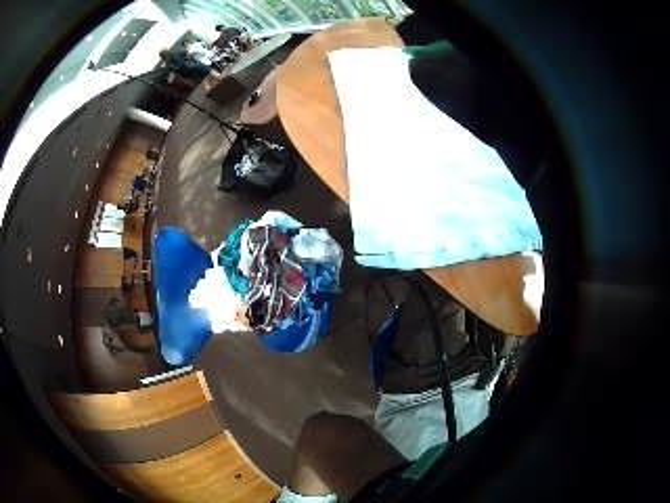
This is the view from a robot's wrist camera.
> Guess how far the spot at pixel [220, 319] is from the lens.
51.4 centimetres
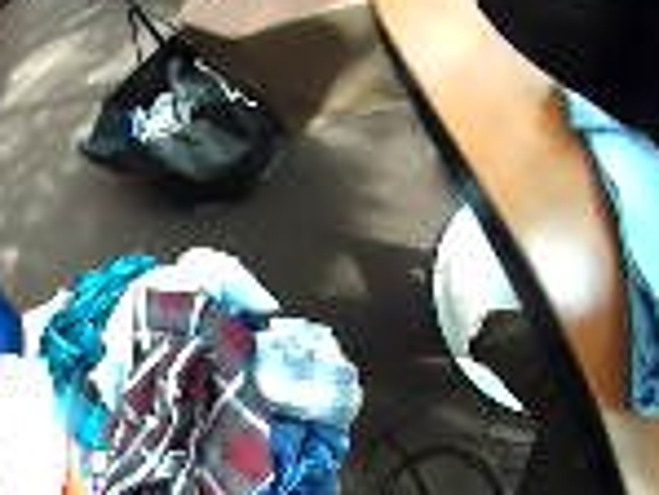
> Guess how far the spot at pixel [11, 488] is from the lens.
22.2 centimetres
